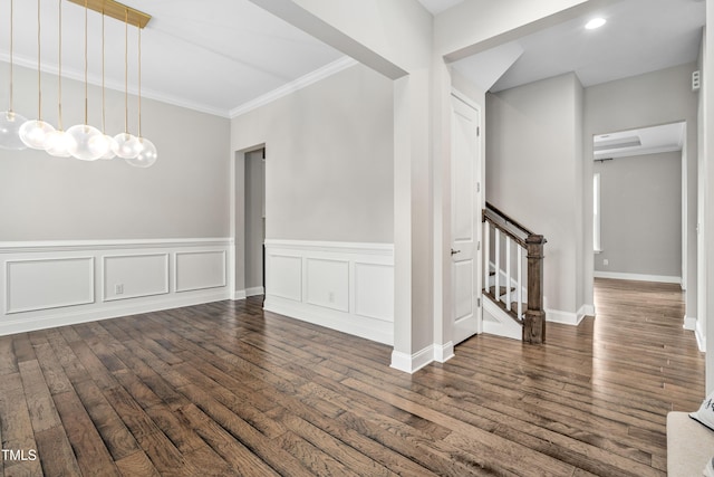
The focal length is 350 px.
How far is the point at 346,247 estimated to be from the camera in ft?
12.5

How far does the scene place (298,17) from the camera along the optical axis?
6.39 feet

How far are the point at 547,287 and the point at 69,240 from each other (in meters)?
5.68

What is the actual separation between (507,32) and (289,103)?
2.76 metres

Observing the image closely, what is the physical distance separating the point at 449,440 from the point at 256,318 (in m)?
3.05

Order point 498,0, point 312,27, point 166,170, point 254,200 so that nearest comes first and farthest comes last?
point 312,27, point 498,0, point 166,170, point 254,200

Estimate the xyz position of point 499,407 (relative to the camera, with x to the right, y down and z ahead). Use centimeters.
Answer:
(86, 102, 215)

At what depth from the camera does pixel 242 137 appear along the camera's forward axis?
5.29 meters

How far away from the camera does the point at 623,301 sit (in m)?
5.40

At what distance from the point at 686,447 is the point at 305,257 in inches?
142

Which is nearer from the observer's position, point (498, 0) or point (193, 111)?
point (498, 0)

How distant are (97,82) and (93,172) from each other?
108 cm

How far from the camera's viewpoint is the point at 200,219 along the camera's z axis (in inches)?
206

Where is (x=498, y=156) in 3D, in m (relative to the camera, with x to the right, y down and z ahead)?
(1.87, -1.08, 4.68)

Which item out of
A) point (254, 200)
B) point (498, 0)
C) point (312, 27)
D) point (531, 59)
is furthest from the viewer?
point (254, 200)

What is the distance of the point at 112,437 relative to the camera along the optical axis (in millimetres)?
1861

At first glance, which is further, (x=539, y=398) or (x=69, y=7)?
(x=69, y=7)

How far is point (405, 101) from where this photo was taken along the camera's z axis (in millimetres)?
2701

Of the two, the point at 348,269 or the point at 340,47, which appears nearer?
the point at 340,47

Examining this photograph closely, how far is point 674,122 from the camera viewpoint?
3984mm

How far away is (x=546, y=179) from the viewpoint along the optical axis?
14.1ft

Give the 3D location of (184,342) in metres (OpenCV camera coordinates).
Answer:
(-1.68, 1.01, 3.44)

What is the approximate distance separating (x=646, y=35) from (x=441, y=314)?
3.31m
